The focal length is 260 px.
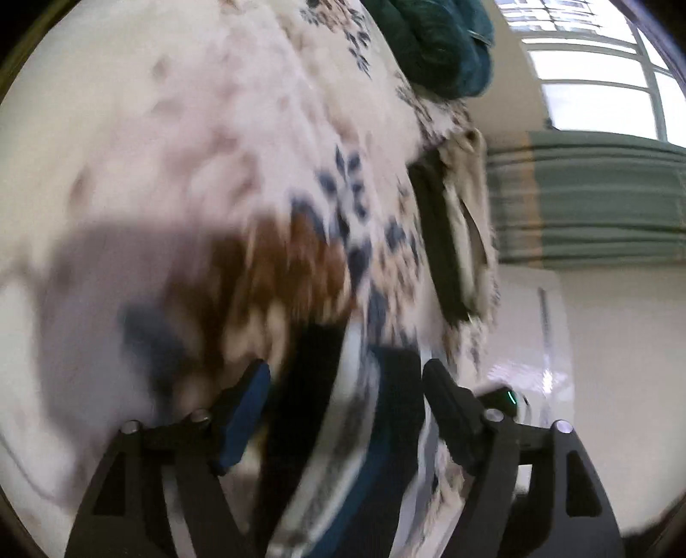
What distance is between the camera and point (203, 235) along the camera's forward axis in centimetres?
10.3

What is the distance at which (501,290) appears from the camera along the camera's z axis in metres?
1.31

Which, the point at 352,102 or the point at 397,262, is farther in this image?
the point at 397,262

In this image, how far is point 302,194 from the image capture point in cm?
15.4

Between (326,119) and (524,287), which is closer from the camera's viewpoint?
(326,119)

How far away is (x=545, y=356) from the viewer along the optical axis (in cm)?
94.1

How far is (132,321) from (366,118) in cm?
27.1

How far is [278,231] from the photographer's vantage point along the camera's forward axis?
0.460 ft

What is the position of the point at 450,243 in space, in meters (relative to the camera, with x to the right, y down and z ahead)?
(0.155, -0.070, 0.365)

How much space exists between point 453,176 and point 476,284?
0.612 feet

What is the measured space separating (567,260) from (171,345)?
190.2 cm

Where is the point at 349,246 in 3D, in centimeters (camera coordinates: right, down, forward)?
(0.3, -3.4, 20.2)

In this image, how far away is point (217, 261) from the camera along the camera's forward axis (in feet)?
0.36

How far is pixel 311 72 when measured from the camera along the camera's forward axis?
158 millimetres

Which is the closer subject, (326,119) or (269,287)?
(269,287)

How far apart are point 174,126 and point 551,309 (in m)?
1.59

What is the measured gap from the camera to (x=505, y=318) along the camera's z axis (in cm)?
116.5
